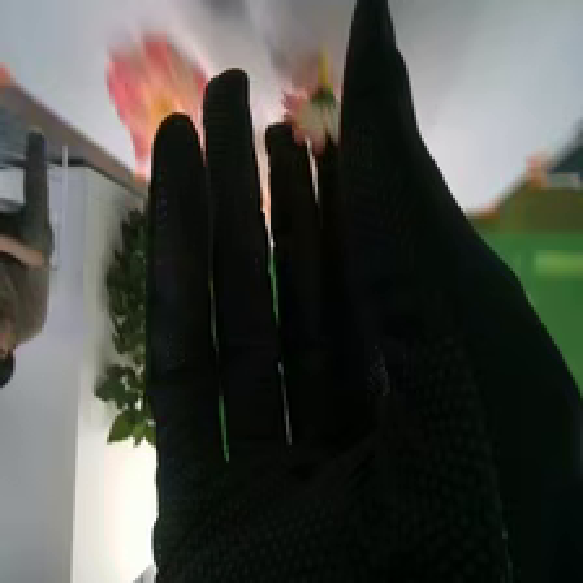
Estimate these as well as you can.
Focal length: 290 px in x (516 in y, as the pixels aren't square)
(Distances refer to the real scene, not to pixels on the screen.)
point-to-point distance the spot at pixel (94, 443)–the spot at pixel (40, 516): 1.5 ft
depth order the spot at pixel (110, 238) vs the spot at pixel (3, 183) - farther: the spot at pixel (110, 238)
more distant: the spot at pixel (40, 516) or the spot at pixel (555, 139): the spot at pixel (40, 516)
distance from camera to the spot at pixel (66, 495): 7.6 ft
